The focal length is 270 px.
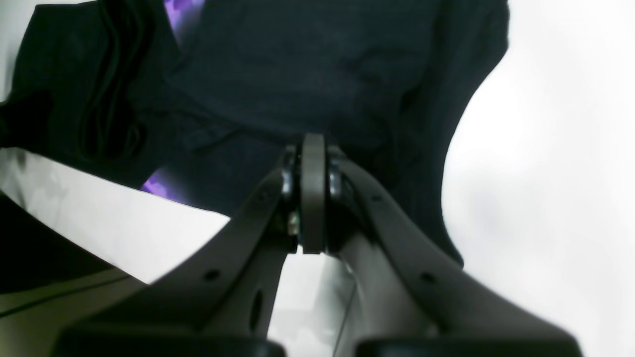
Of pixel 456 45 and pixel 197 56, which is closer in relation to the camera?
pixel 456 45

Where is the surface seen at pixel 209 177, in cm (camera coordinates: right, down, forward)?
(-9.2, -0.1, 23.0)

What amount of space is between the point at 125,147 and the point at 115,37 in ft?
0.338

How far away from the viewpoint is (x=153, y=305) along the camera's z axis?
0.049 m

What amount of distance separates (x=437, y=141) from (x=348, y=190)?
0.351 feet

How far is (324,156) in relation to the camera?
0.104 m

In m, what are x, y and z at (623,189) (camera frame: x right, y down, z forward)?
(0.168, 0.006, 0.146)

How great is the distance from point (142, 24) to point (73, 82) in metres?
0.102

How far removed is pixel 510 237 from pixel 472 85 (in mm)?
96

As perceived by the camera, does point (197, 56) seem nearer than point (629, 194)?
No

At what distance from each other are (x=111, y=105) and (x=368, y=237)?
29.5cm

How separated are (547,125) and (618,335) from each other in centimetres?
12.5

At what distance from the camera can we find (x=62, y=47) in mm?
276

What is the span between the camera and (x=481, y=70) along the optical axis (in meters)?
0.164

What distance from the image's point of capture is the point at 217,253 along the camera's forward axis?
64 mm

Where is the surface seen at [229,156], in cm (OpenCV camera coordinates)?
(-7.2, -1.8, 22.2)

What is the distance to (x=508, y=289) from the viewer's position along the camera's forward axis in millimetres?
165

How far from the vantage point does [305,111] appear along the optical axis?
19.5 cm

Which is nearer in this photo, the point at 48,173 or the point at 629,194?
the point at 629,194

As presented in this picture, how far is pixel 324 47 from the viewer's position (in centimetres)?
19.1

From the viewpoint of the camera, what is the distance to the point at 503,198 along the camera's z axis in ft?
0.540
